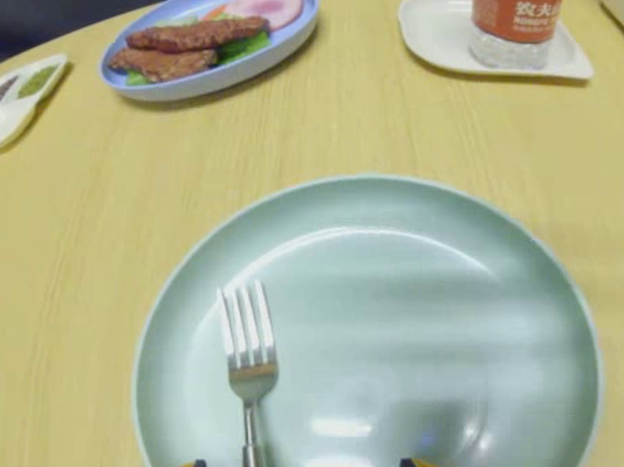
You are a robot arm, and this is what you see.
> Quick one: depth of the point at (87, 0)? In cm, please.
52.2
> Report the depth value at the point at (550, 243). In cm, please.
21.5
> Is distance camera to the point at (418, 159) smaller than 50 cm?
Yep.
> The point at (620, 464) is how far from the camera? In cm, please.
14.1
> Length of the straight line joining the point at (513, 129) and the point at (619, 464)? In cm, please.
23.6
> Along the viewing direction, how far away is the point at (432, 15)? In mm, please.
339
